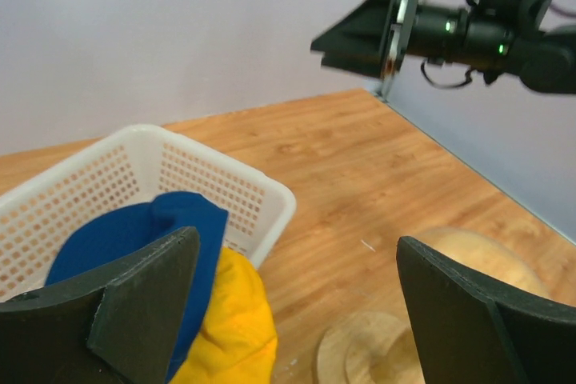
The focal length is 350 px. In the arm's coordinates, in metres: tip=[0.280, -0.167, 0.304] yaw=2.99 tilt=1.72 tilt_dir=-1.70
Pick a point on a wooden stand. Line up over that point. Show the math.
Wooden stand: at (366, 348)
Where the gripper would land: below the image
Gap right in the image: about 0.125 m
Gap up in the image: about 0.086 m
Image right, in the arm's axes = (cos(yaw), sin(yaw)) = (cos(2.99), sin(2.99)) = (-0.989, 0.151)
Image up, in the arm's axes = (-sin(yaw), cos(yaw)) = (-0.151, -0.989)
Move = gap right * image right + gap up * image up = 0.125 * (-0.989, 0.151) + 0.086 * (-0.151, -0.989) = (-0.137, -0.066) m
New position = tip + move = (0.280, -0.167) + (-0.137, -0.066) = (0.143, -0.233) m
Length of the move = sqrt((-0.137)^2 + (-0.066)^2) = 0.152 m
Lined up before the move (within 0.02 m)? 0.152 >= 0.02, so no
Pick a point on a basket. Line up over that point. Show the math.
Basket: at (146, 162)
Where the gripper would land: below the image
Gap right in the image: about -0.188 m
Gap up in the image: about 0.298 m
Image right, in the arm's axes = (cos(yaw), sin(yaw)) = (cos(2.99), sin(2.99)) = (-0.989, 0.151)
Image up, in the arm's axes = (-sin(yaw), cos(yaw)) = (-0.151, -0.989)
Move = gap right * image right + gap up * image up = -0.188 * (-0.989, 0.151) + 0.298 * (-0.151, -0.989) = (0.141, -0.323) m
New position = tip + move = (0.280, -0.167) + (0.141, -0.323) = (0.421, -0.490) m
Length of the move = sqrt(0.141^2 + (-0.323)^2) = 0.352 m
Lined up before the move (within 0.02 m)? 0.352 >= 0.02, so no
